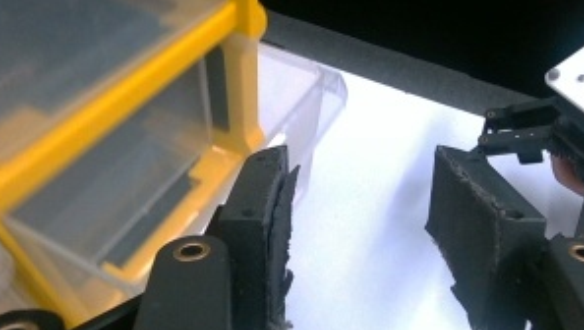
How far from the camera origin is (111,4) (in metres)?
0.135

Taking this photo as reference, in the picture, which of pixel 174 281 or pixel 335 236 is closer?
pixel 174 281

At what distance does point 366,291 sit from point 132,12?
263mm

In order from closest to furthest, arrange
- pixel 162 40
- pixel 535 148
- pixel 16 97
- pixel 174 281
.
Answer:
pixel 174 281
pixel 16 97
pixel 162 40
pixel 535 148

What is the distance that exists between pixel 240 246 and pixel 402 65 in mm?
1449

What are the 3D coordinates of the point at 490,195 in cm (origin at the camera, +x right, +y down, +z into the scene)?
(3.7, 0.6, 7.7)

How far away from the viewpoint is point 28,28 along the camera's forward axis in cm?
11.5

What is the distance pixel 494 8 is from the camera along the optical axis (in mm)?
1231

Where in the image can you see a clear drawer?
(301,99)

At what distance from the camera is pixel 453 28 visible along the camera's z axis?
132.6 centimetres

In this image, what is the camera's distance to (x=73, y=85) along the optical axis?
13.3 centimetres

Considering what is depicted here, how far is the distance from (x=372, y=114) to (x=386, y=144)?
46 millimetres

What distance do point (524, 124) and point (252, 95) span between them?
0.220m

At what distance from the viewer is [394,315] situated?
0.319m

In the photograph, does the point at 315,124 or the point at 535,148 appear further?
the point at 535,148

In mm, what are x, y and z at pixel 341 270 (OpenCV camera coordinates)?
(40, 84, 342)

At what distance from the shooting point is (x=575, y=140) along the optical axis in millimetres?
279

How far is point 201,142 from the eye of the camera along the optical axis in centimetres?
23.9
